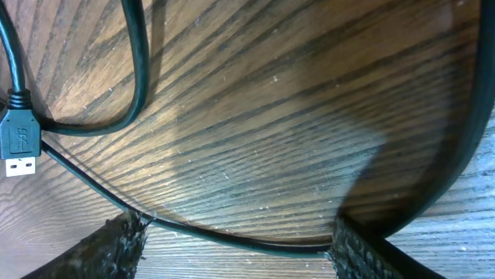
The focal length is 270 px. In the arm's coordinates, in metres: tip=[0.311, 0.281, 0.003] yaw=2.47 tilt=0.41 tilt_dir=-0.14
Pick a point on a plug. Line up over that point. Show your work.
Plug: at (20, 131)
Going straight down, the gripper lands at: (255, 194)
Offset right in the image: about -0.117 m
Offset up in the image: about 0.006 m
Image right, in the arm's axes = (cos(yaw), sin(yaw)) = (cos(2.47), sin(2.47)) = (-0.783, 0.622)
Image up, in the arm's axes = (-sin(yaw), cos(yaw)) = (-0.622, -0.783)
Move = offset right * image right + offset up * image up = -0.117 * (-0.783, 0.622) + 0.006 * (-0.622, -0.783) = (0.088, -0.077) m
New position = tip + move = (0.311, 0.281) + (0.088, -0.077) = (0.399, 0.204) m
Length of the move = sqrt(0.088^2 + (-0.077)^2) = 0.117 m
Lined up already (within 0.02 m)? 0.117 >= 0.02, so no
